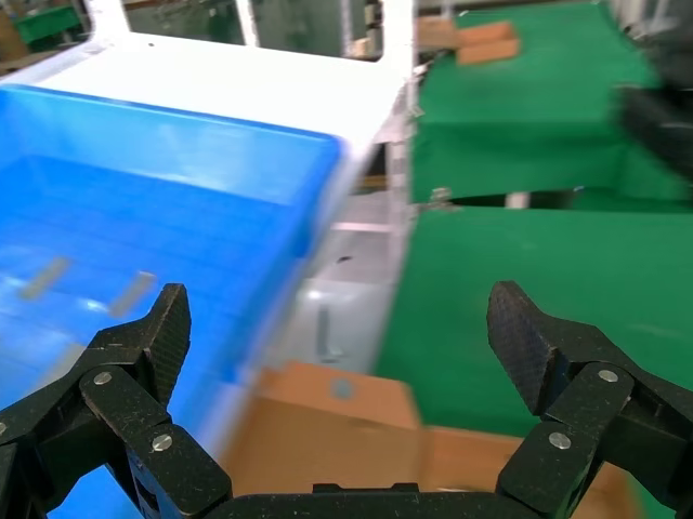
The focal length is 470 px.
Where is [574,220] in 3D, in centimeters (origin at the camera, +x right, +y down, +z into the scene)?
(39.6, -6.9, 85.9)

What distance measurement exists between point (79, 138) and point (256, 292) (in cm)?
30.1

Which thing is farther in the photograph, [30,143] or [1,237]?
[30,143]

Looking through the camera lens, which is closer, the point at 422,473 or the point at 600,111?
the point at 422,473

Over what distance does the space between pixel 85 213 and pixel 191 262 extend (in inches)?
5.01

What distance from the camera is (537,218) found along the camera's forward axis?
2.864 ft

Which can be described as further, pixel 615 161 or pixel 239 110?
pixel 615 161

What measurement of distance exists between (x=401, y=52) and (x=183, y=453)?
64.4 centimetres

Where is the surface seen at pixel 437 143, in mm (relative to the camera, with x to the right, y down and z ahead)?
(240, -309, 1280)

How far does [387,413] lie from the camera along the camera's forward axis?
0.476 m

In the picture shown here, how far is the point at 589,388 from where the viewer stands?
0.101 m

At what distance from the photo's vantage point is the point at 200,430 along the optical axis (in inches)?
8.96

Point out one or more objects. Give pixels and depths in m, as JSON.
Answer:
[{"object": "cardboard box", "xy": [332, 415], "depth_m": 0.480}, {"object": "blue tray", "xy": [117, 185], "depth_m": 0.433}]

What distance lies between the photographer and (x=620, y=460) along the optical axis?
0.106 m

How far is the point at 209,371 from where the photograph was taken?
223mm

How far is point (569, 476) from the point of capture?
0.078m

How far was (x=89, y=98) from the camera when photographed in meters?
0.409

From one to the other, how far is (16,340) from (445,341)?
1.673 ft
